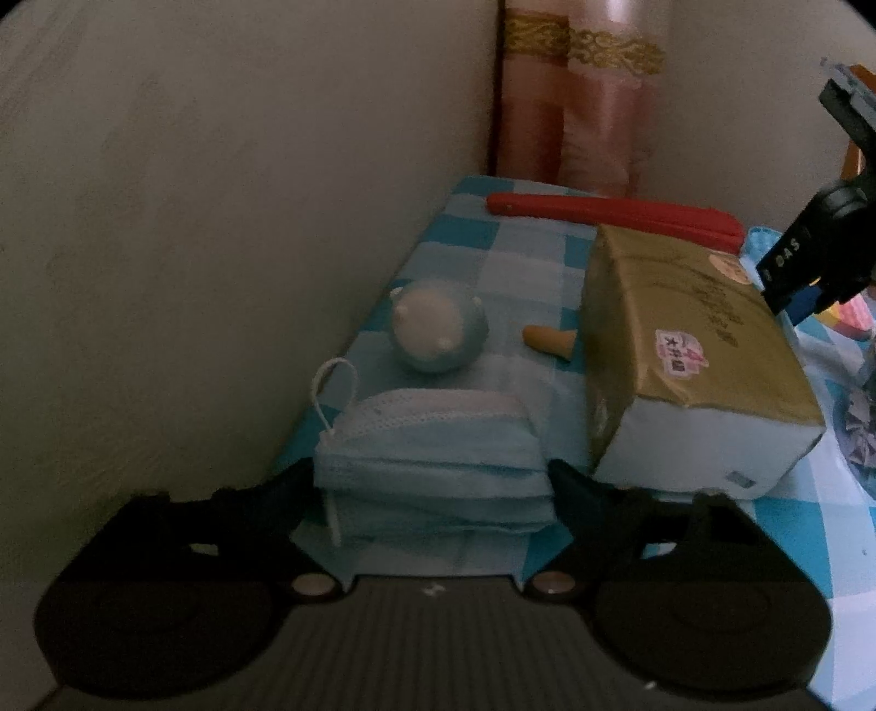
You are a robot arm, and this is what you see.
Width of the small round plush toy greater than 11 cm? no
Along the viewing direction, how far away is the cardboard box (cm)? 11.3
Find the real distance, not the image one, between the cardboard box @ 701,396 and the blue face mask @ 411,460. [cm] 9.7
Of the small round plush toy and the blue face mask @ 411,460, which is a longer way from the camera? small round plush toy
